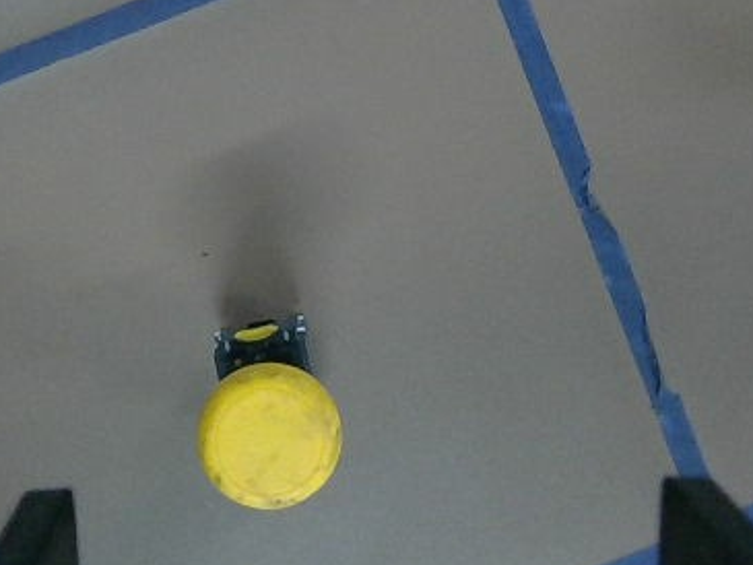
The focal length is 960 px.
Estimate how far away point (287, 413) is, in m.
0.254
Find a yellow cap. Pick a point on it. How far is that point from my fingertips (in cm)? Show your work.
Where the fingertips would meet: at (361, 506), depth ≈ 16.0 cm
Yellow cap: at (271, 427), depth ≈ 25.4 cm
Ahead = object depth − fingertip depth = 25.4 − 16.0 = 9.4 cm
Right of the fingertips ≈ -1.7 cm
Down from the fingertips ≈ 1.3 cm
Straight-line distance = √(ahead² + right² + down²) = √(9.4² + (-1.7)² + 1.3²) = 9.6 cm
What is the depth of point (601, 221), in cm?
32.4
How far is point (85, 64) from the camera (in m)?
0.322
